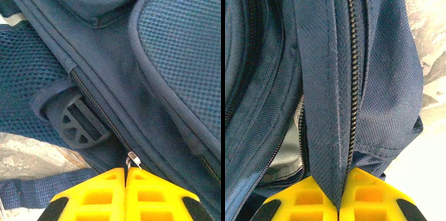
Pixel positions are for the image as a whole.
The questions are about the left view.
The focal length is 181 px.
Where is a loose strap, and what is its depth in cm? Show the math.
Location: (22, 187)
Opposite edges: (34, 180), (37, 208)
Size in pixels = sqrt((37 - 34)**2 + (208 - 180)**2) = 28 px
Actual size ~ 2.4 cm
Distance = focal length * actual size / size in pixels = 181 * 2.4 / 28 = 15.5 cm
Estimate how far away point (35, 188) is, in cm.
14.6
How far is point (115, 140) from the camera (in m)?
0.103
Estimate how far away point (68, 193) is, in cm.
6.6
